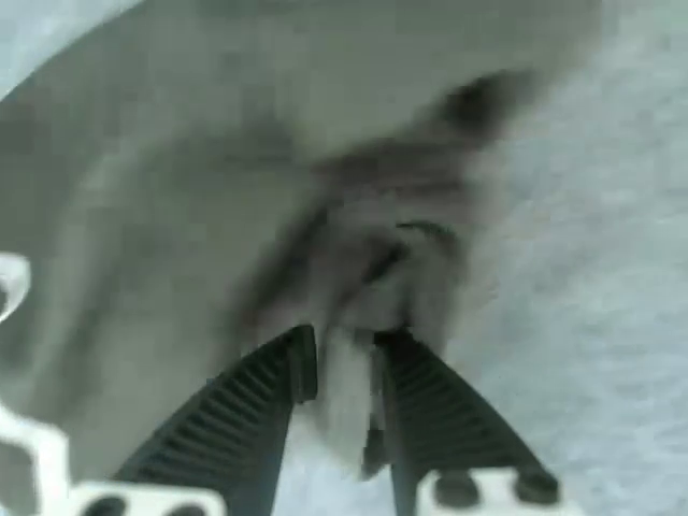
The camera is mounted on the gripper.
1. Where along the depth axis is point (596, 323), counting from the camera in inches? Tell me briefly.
7.2 inches, roughly.
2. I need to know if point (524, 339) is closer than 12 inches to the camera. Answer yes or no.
Yes.
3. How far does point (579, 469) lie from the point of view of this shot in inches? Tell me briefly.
Around 7.8 inches.
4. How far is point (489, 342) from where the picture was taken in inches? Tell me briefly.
Depth: 7.4 inches.
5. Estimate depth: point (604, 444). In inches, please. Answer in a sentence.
Its depth is about 7.6 inches.
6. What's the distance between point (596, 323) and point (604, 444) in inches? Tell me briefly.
2.0 inches
